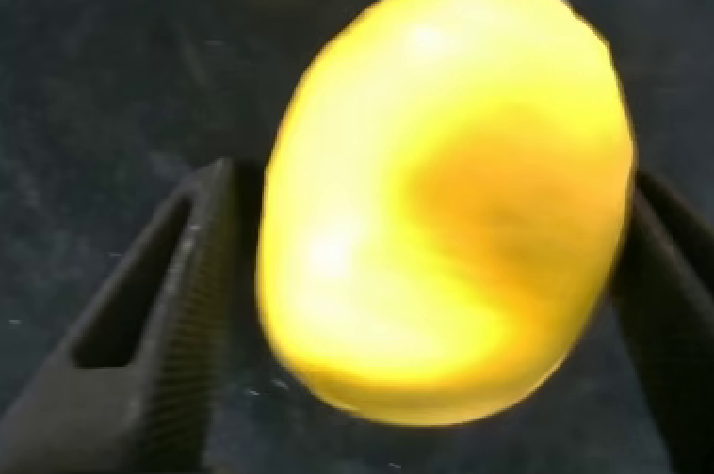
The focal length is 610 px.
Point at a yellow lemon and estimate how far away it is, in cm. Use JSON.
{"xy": [453, 166], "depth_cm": 8.2}
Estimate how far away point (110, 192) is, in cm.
12.6
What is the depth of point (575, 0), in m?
0.144
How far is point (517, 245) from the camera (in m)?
0.085
